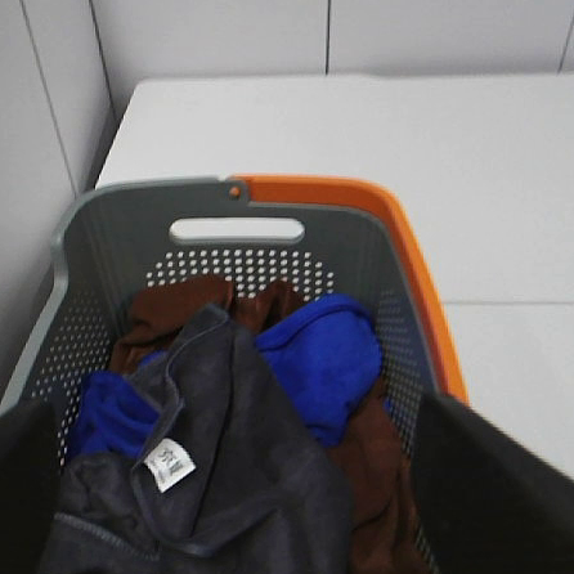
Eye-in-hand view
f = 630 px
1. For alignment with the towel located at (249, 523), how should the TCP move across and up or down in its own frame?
1.2 cm right, then 19.3 cm down
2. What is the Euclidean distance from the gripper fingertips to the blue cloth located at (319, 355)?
about 38.5 cm
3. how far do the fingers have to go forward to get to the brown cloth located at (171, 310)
about 40.9 cm
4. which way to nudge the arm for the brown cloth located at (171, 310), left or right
left
